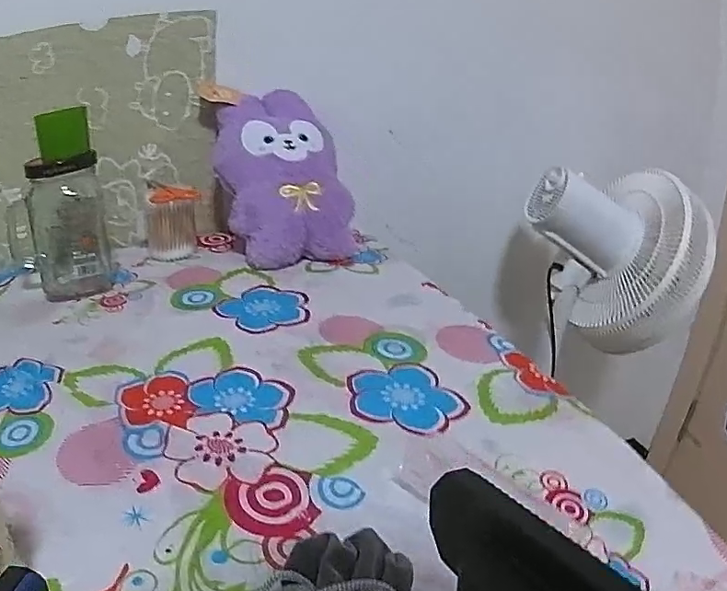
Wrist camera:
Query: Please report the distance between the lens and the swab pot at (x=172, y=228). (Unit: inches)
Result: 23.2
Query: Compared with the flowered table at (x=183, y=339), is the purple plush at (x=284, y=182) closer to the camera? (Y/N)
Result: N
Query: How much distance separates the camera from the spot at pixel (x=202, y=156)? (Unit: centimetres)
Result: 65.5
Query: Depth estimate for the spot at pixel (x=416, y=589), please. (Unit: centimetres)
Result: 23.4
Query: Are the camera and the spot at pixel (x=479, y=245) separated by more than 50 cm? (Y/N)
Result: Y
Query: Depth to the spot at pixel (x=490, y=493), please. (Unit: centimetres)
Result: 8.9
